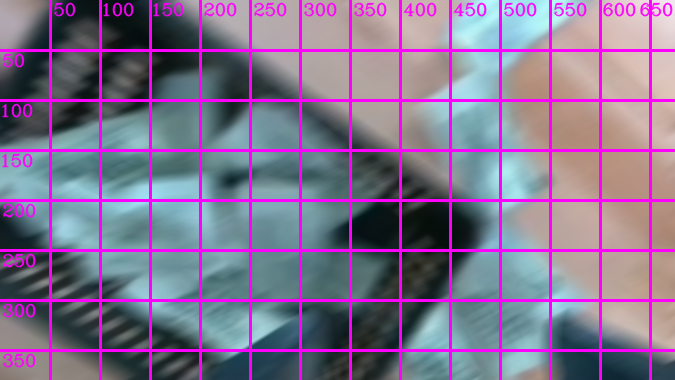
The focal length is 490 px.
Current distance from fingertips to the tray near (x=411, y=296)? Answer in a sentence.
Distance is 7.3 cm.

